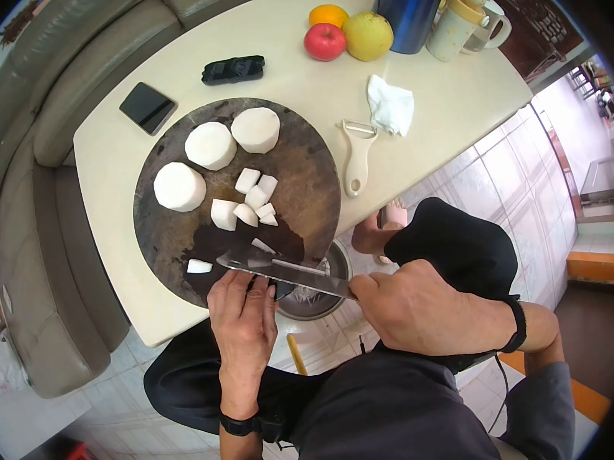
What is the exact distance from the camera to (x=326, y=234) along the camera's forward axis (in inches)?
11.69

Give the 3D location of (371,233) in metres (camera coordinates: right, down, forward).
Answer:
(0.163, 0.009, 0.581)

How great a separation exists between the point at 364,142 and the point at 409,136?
0.10 meters

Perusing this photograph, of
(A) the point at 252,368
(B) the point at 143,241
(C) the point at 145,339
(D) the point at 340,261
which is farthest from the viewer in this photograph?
(D) the point at 340,261

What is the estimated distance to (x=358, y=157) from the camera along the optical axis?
1.075ft

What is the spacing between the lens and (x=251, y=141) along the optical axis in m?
0.26

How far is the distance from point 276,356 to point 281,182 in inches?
28.74

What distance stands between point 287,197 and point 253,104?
15.3 centimetres

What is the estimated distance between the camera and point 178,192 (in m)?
0.26

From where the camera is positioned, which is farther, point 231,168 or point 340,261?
point 340,261

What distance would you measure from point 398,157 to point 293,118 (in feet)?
0.56

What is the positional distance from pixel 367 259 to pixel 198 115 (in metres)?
0.69

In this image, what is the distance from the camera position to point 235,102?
0.31m

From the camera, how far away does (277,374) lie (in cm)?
43.8

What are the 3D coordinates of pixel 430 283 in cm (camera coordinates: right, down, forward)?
(10.5, 4.3, 17.6)

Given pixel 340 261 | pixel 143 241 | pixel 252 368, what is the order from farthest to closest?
1. pixel 340 261
2. pixel 143 241
3. pixel 252 368

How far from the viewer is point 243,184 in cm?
29.1

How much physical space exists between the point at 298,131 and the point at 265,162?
0.06 m

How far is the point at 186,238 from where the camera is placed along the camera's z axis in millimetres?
298

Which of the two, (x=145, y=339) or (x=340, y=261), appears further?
(x=340, y=261)

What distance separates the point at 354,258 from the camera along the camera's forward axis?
797mm

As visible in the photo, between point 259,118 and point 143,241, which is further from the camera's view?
point 143,241

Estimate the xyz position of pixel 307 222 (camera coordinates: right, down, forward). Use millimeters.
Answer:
(0, -10, 299)
